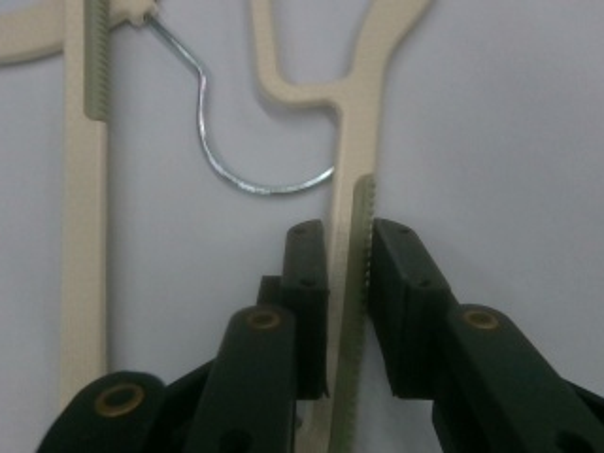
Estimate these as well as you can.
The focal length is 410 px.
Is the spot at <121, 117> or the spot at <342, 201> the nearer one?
The spot at <342, 201>.
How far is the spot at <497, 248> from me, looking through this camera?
4.5 inches.
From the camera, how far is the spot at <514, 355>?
2.4 inches.
